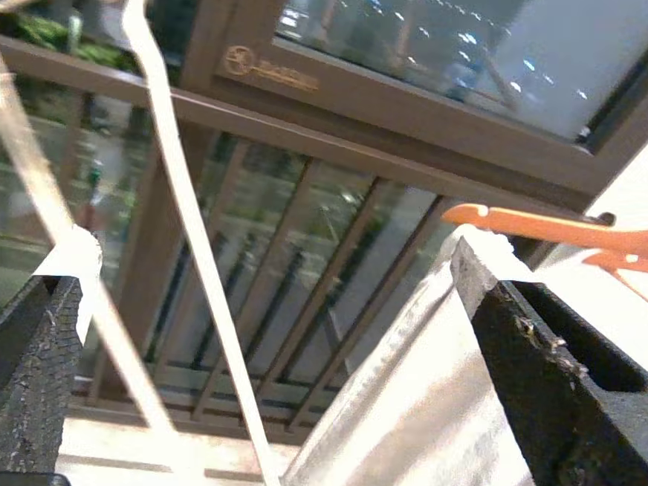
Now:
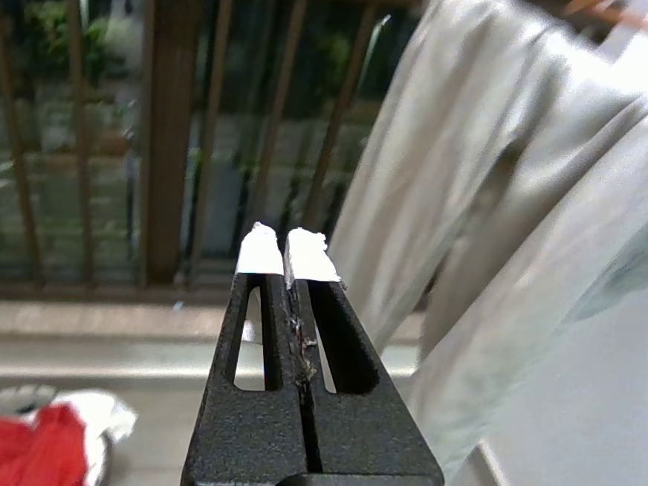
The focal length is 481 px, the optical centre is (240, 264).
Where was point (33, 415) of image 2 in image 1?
out of view
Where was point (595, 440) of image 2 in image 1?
out of view
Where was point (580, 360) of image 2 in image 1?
out of view
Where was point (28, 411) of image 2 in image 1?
out of view
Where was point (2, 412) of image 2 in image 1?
out of view
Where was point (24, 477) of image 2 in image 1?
out of view
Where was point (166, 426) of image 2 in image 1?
out of view
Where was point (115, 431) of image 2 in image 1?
out of view
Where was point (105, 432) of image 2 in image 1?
out of view
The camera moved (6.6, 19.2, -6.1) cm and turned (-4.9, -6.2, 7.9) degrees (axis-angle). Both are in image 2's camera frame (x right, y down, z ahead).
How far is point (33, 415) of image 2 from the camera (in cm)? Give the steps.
Same point in image 1: out of view, so can't triangulate
Depth ≈ 86.1 cm
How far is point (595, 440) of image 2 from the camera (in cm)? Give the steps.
Same point in image 1: out of view, so can't triangulate
Depth ≈ 99.6 cm
